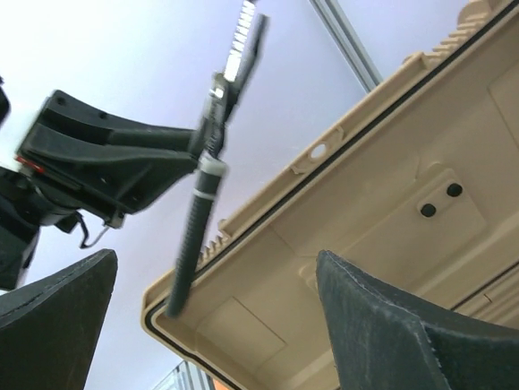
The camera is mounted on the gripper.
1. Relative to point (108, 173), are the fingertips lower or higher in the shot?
The fingertips are lower in the shot.
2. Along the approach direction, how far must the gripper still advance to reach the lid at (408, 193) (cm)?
I'd say 13.9 cm.
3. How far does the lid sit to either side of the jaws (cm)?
Roughly 17.1 cm to the right.
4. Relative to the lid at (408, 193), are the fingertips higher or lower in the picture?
In the picture, the fingertips appear lower than the lid at (408, 193).
